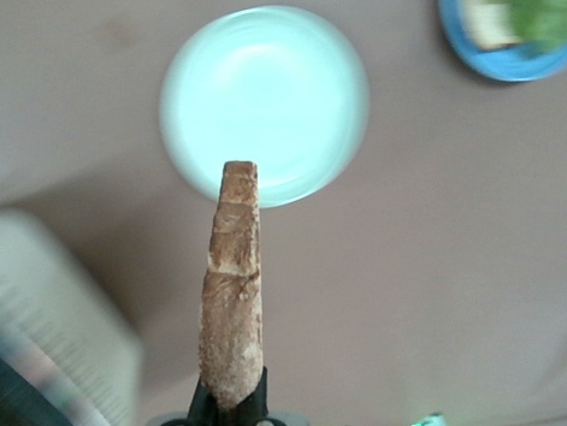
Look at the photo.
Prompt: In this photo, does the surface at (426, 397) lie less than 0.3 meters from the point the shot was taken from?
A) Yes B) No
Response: B

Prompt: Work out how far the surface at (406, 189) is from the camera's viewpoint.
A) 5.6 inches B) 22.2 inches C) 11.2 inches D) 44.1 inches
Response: B

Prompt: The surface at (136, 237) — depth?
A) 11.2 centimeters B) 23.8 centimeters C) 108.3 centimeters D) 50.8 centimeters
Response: D

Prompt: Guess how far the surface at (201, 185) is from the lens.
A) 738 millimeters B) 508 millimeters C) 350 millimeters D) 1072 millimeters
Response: B

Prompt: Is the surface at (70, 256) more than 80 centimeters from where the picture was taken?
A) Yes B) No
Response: B

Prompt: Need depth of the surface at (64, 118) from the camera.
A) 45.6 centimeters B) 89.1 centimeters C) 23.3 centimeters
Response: A

